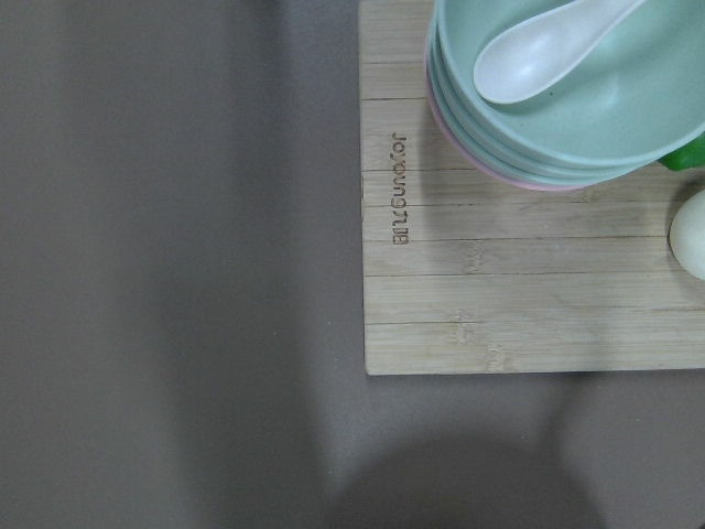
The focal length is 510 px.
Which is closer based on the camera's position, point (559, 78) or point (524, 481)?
point (559, 78)

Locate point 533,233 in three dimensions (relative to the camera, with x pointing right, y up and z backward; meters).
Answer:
(0.113, 0.019, -0.321)

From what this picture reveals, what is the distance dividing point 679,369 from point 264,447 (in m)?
0.28

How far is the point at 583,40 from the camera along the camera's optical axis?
242 millimetres

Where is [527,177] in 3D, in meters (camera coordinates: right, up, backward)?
(0.082, 0.040, -0.241)

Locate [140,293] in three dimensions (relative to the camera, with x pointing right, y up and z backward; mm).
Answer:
(-143, -21, -341)

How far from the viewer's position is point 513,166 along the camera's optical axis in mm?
236

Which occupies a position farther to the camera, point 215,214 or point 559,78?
point 215,214

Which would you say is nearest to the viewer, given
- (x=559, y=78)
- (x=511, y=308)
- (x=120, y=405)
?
(x=559, y=78)

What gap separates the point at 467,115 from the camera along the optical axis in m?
0.22

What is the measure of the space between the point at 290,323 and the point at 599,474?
0.23 meters

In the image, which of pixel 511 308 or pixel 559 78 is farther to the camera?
pixel 511 308

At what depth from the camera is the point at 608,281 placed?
1.062 feet

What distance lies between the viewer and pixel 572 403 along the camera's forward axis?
0.34 metres

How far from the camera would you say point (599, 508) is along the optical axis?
0.34 m

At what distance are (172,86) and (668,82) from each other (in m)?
0.28

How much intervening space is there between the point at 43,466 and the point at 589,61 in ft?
1.38

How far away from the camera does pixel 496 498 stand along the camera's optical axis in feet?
1.12

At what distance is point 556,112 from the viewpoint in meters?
0.26

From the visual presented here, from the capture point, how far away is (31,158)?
1.108ft

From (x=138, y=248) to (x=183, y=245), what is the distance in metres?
0.03

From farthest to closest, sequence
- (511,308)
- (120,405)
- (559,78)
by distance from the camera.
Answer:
(120,405)
(511,308)
(559,78)

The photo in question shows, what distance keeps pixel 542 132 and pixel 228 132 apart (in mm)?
194
